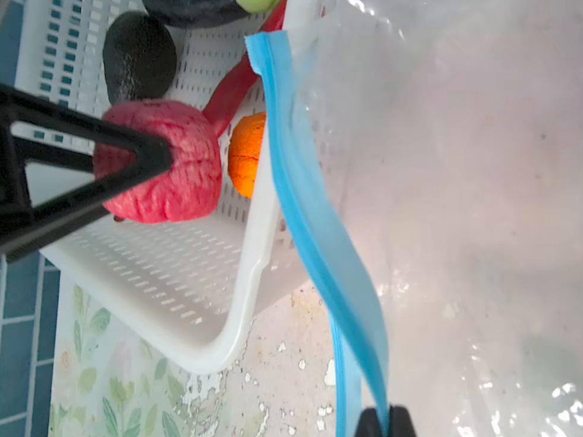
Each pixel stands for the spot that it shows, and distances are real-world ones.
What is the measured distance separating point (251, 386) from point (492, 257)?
22.6 cm

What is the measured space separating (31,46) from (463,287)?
0.424 metres

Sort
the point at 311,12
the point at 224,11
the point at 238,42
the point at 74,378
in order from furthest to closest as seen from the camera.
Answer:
1. the point at 74,378
2. the point at 238,42
3. the point at 224,11
4. the point at 311,12

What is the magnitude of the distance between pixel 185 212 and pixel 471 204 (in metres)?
0.163

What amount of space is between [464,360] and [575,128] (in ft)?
0.441

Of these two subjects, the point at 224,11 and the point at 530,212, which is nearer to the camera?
the point at 530,212

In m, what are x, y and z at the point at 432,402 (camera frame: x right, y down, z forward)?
(0.085, 0.103, 0.233)

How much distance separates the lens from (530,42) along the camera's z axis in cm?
19.4

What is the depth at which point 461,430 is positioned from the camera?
22.0 cm

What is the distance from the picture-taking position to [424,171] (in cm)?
23.9

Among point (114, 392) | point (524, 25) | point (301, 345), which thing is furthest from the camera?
point (114, 392)

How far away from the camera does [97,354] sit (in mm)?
544

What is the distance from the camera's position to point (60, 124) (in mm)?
201

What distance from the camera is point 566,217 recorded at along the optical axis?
0.593 feet

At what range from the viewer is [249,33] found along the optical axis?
0.362 meters

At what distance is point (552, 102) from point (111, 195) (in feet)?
0.737

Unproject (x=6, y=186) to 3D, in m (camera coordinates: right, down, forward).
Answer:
(-0.110, -0.013, 0.190)

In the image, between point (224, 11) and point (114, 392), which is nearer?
point (224, 11)

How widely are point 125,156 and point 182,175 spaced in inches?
1.17

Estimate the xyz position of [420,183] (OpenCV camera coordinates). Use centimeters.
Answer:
(8.2, -2.0, 24.1)

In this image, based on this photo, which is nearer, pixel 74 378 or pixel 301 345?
pixel 301 345

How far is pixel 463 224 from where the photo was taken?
22.0cm

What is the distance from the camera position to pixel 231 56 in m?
0.379
